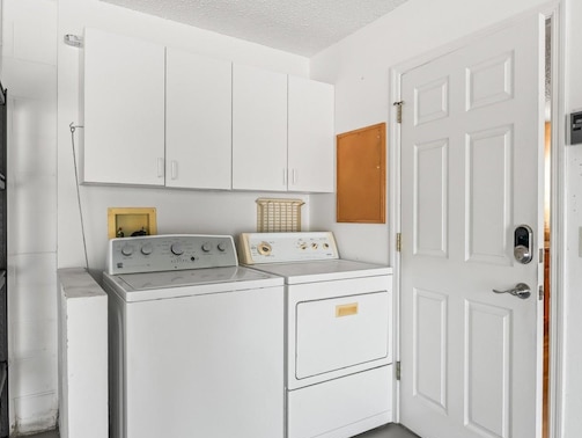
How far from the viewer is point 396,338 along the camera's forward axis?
233cm

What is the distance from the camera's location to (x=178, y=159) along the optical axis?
2.28 metres

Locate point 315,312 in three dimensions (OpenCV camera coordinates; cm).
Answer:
(13, 48, 204)

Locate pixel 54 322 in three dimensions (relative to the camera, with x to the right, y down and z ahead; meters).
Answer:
(-1.36, 0.60, 2.35)

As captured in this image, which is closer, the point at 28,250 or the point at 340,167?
the point at 28,250

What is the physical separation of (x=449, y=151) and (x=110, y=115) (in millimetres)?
1777

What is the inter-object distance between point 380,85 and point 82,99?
67.3 inches

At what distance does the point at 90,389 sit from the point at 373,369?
1.45 meters

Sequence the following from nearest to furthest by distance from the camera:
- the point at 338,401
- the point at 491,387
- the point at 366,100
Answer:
the point at 491,387
the point at 338,401
the point at 366,100

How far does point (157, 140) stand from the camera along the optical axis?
7.24 ft

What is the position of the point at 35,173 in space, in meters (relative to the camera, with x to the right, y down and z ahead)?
(-1.46, -0.26, 2.30)

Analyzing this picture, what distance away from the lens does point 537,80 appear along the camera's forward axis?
1555 millimetres

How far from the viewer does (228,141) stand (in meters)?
2.42

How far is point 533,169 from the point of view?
1.58 m

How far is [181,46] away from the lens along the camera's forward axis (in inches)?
102

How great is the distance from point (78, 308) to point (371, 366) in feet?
5.09

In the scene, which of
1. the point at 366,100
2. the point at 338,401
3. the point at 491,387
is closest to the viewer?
the point at 491,387

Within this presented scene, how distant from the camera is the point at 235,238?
2778mm

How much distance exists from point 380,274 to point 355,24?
5.32 feet

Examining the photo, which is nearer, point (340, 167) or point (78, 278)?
point (78, 278)

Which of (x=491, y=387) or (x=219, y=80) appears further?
(x=219, y=80)

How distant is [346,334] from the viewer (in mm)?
2144

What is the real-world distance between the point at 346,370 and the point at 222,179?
4.32ft
